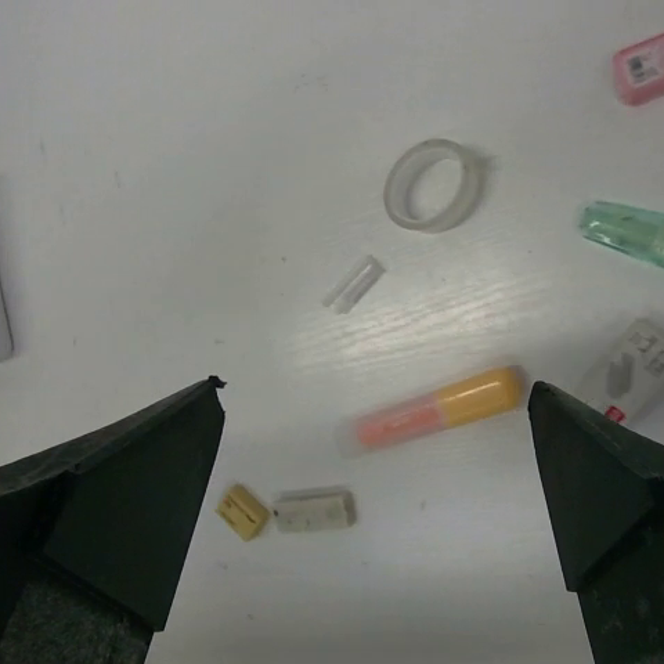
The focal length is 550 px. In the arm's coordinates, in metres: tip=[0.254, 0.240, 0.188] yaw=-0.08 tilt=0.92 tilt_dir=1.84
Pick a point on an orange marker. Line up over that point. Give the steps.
Orange marker: at (491, 393)
Spot straight below the gripper: (512, 354)
Error right in the picture ~ -0.007 m
Error up in the picture ~ -0.021 m
Picture right, in the arm's axes = (cos(yaw), sin(yaw)) = (cos(-0.08), sin(-0.08)) = (0.997, -0.080)
Picture up, in the arm's axes = (-sin(yaw), cos(yaw)) = (0.080, 0.997)
Move = error right * picture right + error up * picture up = -0.007 * (0.997, -0.080) + (-0.021) * (0.080, 0.997) = (-0.009, -0.020) m
Target = tip + move = (0.254, 0.240) + (-0.009, -0.020) = (0.245, 0.220) m
Distance to move = sqrt((-0.009)**2 + (-0.020)**2) = 0.022 m
Lined up to begin with (within 0.02 m)? 0.022 >= 0.02, so no
